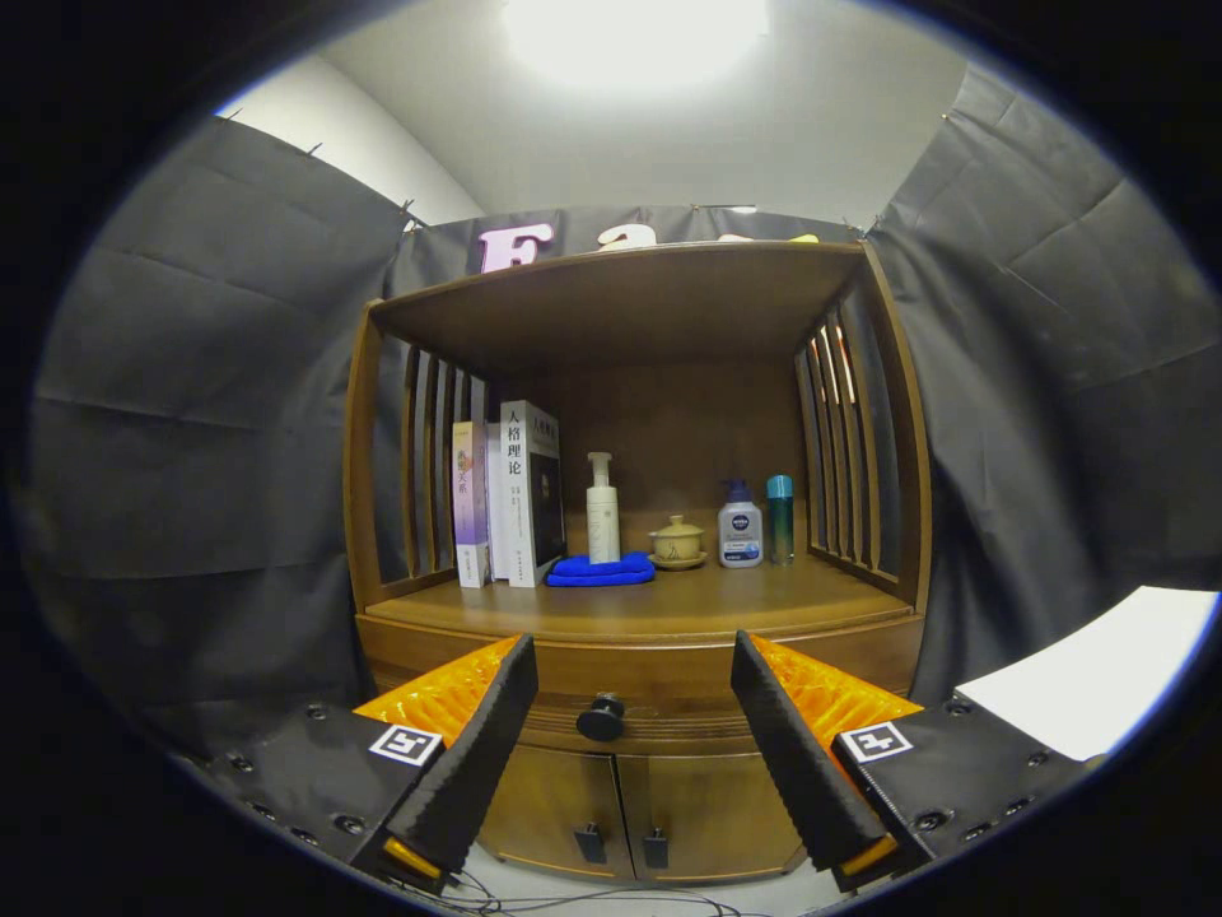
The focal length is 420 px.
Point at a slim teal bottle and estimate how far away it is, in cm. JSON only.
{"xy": [780, 517], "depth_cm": 54.6}
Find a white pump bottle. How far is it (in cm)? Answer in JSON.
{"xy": [600, 494], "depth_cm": 56.7}
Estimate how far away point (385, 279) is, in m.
1.08
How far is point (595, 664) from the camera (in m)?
0.29
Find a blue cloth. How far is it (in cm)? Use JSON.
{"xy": [577, 571], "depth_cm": 49.2}
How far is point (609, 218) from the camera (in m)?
1.23
